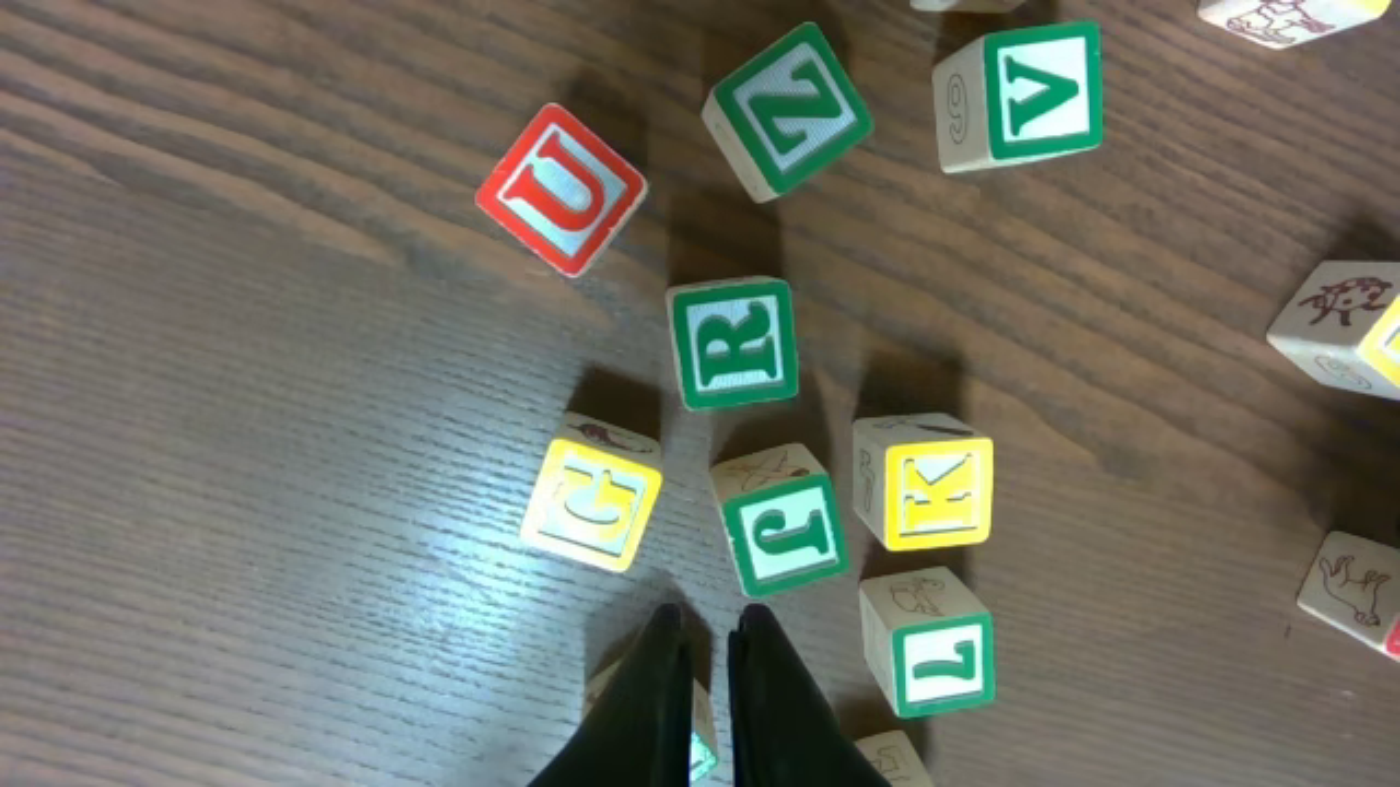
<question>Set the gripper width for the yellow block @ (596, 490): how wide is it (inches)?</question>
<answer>Approximately 1.1 inches.</answer>
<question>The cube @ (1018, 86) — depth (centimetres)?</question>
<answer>It's about 17.2 centimetres away.</answer>
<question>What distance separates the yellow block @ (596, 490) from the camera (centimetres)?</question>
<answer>18.2 centimetres, roughly.</answer>
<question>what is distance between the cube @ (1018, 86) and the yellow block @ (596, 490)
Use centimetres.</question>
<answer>14.4 centimetres</answer>
